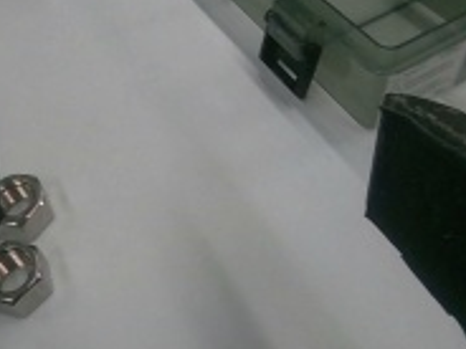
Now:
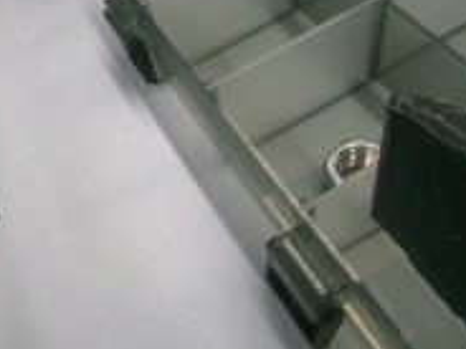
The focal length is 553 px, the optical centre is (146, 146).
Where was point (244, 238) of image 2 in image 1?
[243, 44]
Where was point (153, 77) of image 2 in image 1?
out of view
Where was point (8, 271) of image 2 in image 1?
[55, 69]
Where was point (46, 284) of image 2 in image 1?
[87, 76]
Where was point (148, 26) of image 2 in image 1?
out of view
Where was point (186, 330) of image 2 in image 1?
[198, 97]
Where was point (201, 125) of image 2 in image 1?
out of view
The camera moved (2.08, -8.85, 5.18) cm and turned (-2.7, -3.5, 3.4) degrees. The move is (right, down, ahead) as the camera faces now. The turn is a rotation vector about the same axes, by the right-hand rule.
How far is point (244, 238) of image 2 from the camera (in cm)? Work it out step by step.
Match in image 1: (243, 44)
Lens distortion: small
Without the rotation = (243, 44) rotated by (2.7, 3.5, -3.4) degrees = (272, 9)
Parallax in y = 9 - 238 = -229 px
Pixels from centre = 9 - 146 = -137 px
Depth = (focal length * move down - pixels from centre * move ahead) / parallax = (553 * (-8.85) - (-137) * 5.18) / (-229) = (-4894.05 - (-709.66)) / (-229) = -4184.39 / (-229) = 18.3 cm
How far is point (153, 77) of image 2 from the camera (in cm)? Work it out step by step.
Match in image 1: out of view, so can't triangulate
Depth by eye ≈ 21.9 cm
